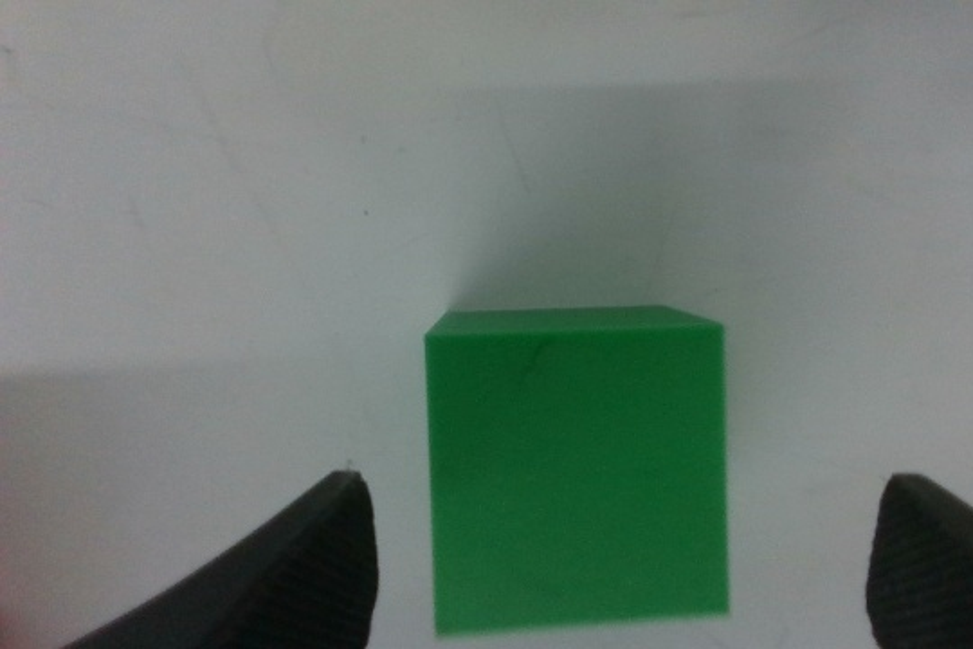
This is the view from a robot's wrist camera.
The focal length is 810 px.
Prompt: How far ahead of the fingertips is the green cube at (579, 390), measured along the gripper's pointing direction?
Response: About 2.4 cm

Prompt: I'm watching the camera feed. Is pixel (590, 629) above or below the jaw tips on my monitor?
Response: Below

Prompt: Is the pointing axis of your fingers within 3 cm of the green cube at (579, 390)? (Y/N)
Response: Y

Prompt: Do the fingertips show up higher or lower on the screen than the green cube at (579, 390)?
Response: Lower

